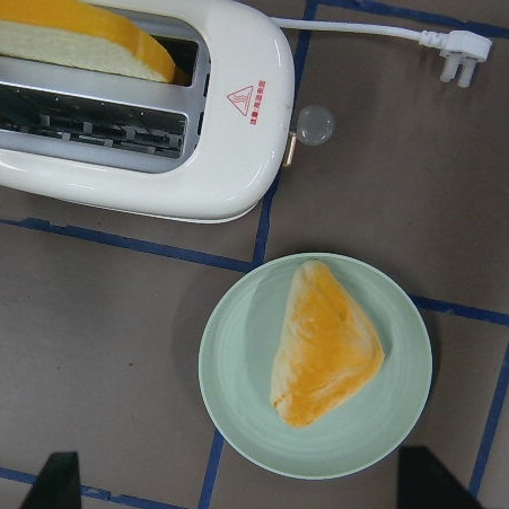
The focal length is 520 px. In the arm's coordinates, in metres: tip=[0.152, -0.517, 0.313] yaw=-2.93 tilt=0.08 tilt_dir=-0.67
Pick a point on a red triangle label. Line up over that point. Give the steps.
Red triangle label: at (240, 98)
Spot straight below the gripper: (229, 326)
Gap right in the picture ≈ 0.007 m
Gap up in the picture ≈ 0.153 m
Picture right, in the arm's axes = (cos(yaw), sin(yaw)) = (cos(-2.93), sin(-2.93)) = (-0.978, -0.210)
Picture up, in the arm's axes = (-sin(yaw), cos(yaw)) = (0.210, -0.978)
Move = gap right × picture right + gap up × picture up = 0.007 × (-0.978, -0.210) + 0.153 × (0.210, -0.978) = (0.025, -0.151) m
Goal = tip + move = (0.152, -0.517) + (0.025, -0.151) = (0.177, -0.668) m
Length of the move = √(0.025² + (-0.151)²) = 0.153 m
Already lined up (within 0.02 m)? 0.153 ≥ 0.02, so no
